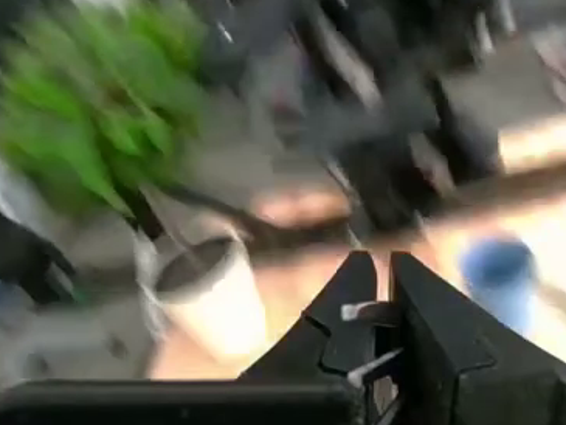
the cup near [500, 264] depth (from camera): 54 cm.
point-to-point distance the spot at [377, 338]–the cup near [500, 264]: 52 cm.
d(the spot at [548, 270], the spot at [256, 261]): 44 cm.
far object the spot at [464, 338] vs the spot at [555, 301]: The spot at [555, 301].
nearer of the spot at [0, 50] and the spot at [256, 261]: The spot at [256, 261].
